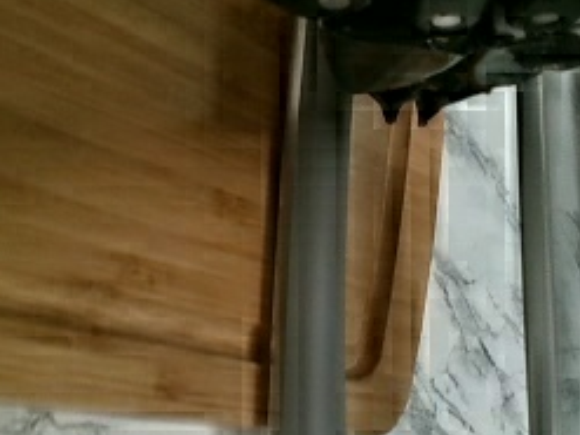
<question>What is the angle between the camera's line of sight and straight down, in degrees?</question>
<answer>43 deg</answer>
